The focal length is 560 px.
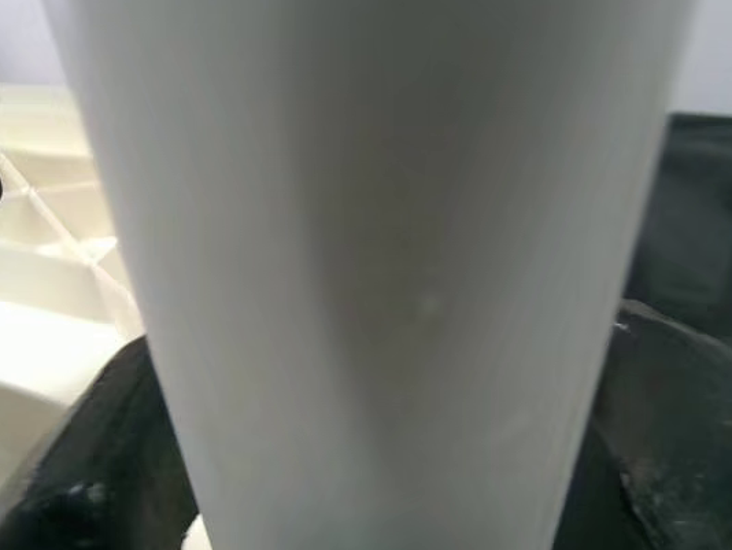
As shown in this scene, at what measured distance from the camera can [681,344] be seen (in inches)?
2.63

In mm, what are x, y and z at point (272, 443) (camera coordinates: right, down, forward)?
(-10, 17, 57)

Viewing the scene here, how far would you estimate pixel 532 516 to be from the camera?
6.5cm

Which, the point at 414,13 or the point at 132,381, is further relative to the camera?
the point at 132,381

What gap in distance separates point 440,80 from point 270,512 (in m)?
0.048

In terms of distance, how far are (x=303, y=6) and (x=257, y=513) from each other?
52 mm

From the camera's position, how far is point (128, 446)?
0.058 meters

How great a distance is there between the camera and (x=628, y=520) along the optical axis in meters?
0.067

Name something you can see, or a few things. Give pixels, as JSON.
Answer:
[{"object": "leg", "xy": [384, 268]}]

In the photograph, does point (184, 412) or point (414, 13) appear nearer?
point (414, 13)

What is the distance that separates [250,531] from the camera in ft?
0.207

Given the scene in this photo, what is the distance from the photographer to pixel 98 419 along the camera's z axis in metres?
0.060

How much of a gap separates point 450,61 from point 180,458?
0.052 m

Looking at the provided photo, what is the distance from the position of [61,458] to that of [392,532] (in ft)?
0.116

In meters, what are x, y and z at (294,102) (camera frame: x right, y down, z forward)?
(-0.006, -0.014, 0.045)

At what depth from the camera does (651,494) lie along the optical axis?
6.3cm

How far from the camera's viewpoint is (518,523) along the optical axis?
0.207ft
